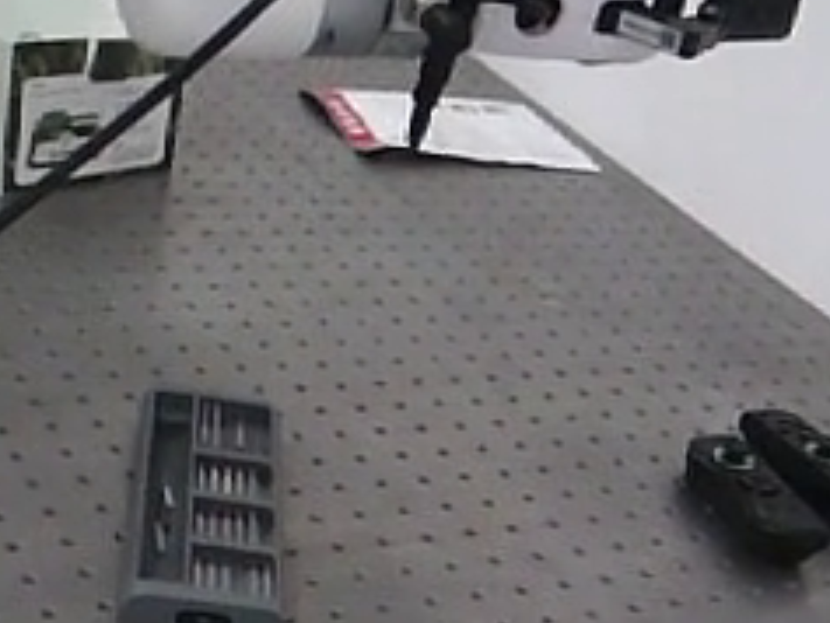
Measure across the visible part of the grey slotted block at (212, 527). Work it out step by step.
True span ≈ 6.3 cm
Endpoints: (135, 517), (281, 536)
Span in the image = √((281 - 135)² + (536 - 517)²) = 147 px
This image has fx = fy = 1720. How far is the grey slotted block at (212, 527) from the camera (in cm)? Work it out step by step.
Depth = focal length × true span / span in the image = 1720 × 6.3 / 147 = 73.7 cm
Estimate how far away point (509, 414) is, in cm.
93.0
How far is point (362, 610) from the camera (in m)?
0.749
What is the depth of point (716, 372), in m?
1.029
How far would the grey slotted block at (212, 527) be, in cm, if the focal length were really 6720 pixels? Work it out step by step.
Depth = focal length × true span / span in the image = 6720 × 6.3 / 147 = 288.0 cm
